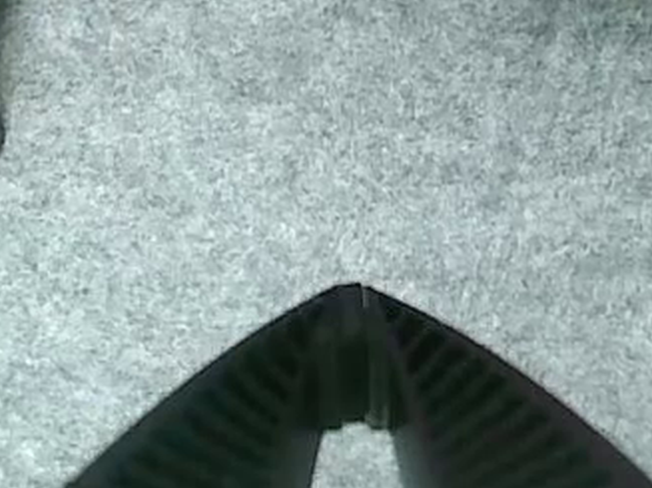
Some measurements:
- I want to know how far the spot at [537, 445] is from the camera. [centimeters] Round it.
- Approx. 10 centimetres
- What's the distance to the spot at [599, 94] from the camera position, in centimeters? Round it.
- Approx. 20 centimetres
- From the camera, how far is the spot at [509, 160], in centimeters? Round it.
- Approx. 21 centimetres
